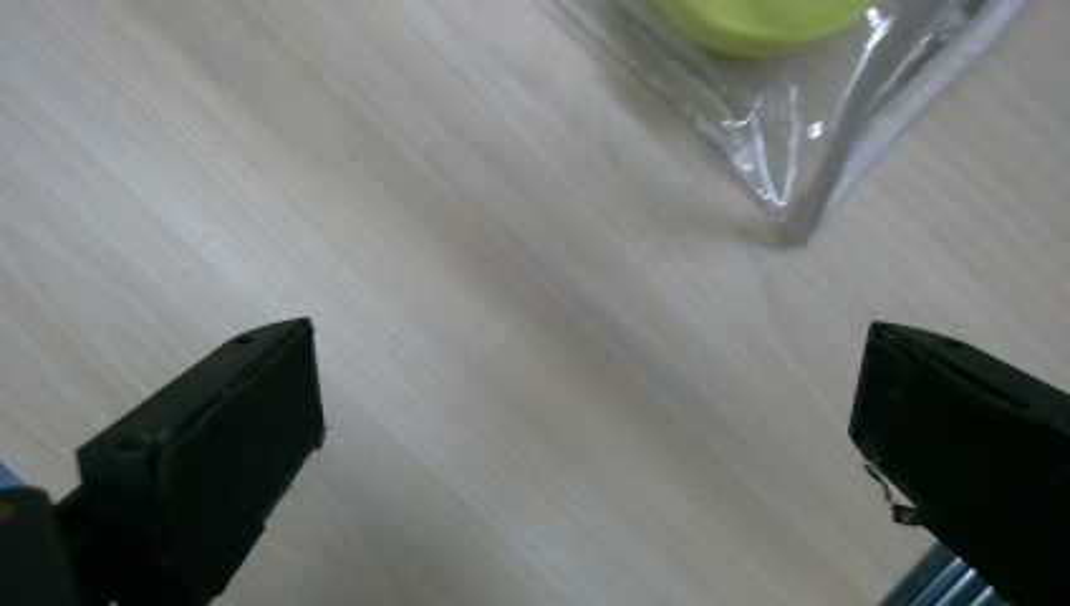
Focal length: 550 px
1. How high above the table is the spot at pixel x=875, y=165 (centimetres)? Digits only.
0.0
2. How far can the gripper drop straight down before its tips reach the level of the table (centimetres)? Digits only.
9.9
